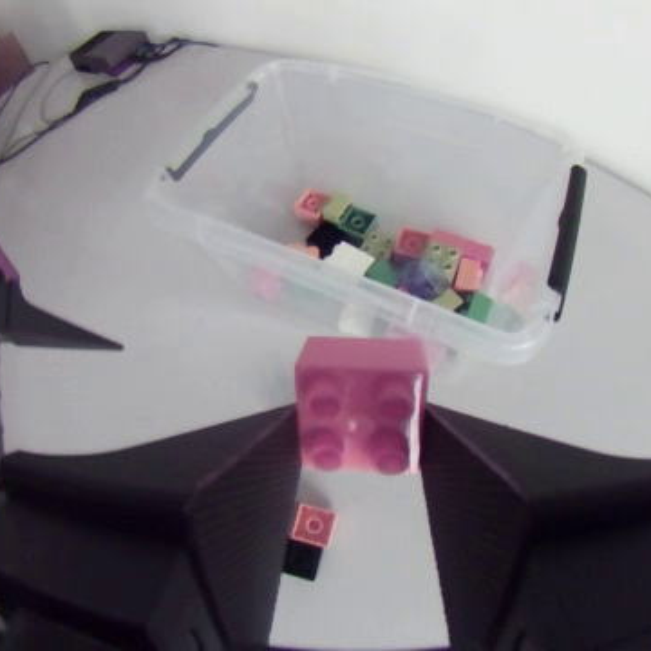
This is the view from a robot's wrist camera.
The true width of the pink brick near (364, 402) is 3.0 cm.
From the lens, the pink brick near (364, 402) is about 9.4 cm away.
